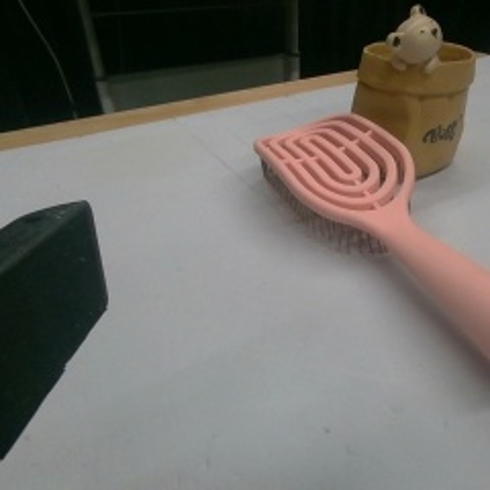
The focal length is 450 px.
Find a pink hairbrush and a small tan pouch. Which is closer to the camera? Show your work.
Pink hairbrush: pixel (401, 231), depth ≈ 21.2 cm
Small tan pouch: pixel (417, 101), depth ≈ 27.3 cm
Depths: 21.2 < 27.3
Closer: pink hairbrush
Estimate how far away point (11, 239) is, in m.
0.068
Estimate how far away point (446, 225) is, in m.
0.264
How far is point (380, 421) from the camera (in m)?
0.160
